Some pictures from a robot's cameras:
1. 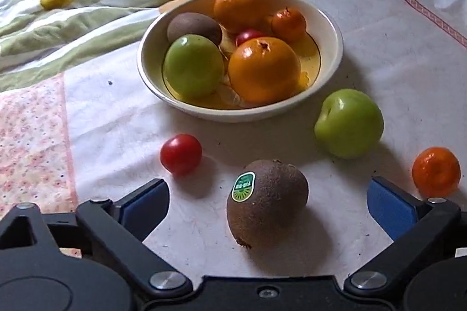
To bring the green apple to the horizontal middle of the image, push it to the left.
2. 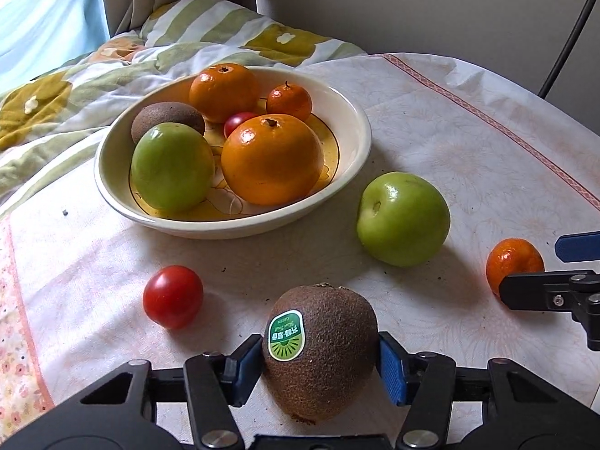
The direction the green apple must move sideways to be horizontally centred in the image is left.
